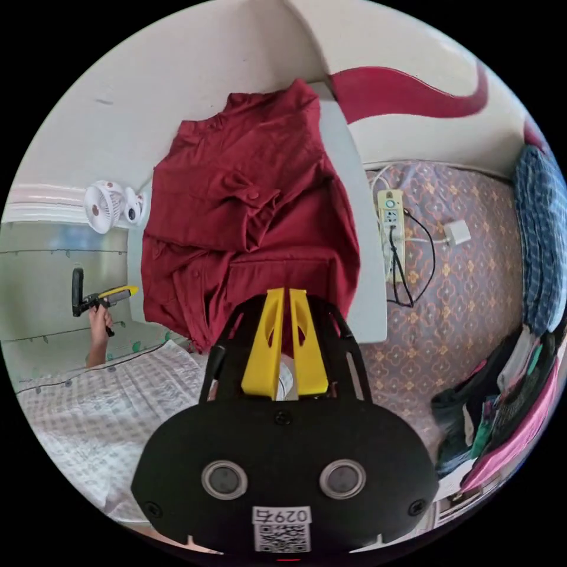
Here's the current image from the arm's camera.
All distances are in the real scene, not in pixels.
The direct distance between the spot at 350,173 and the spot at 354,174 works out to 6 mm.
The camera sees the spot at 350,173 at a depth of 232 mm.
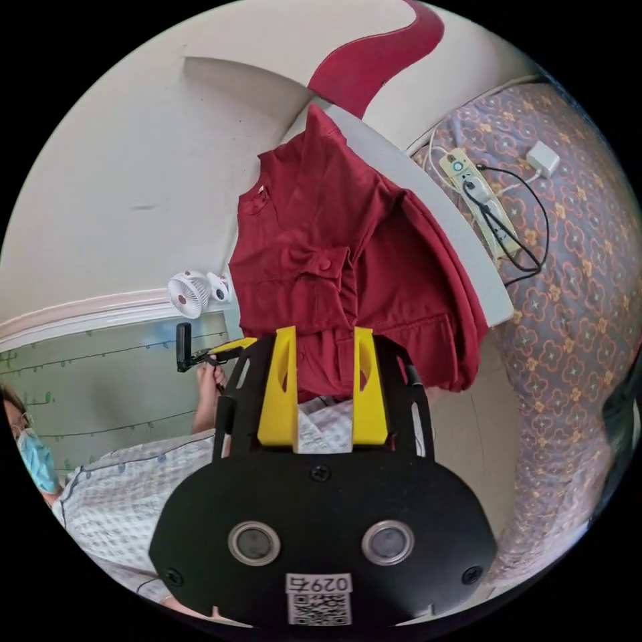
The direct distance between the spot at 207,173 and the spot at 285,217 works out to 335 mm.
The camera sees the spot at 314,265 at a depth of 310 mm.
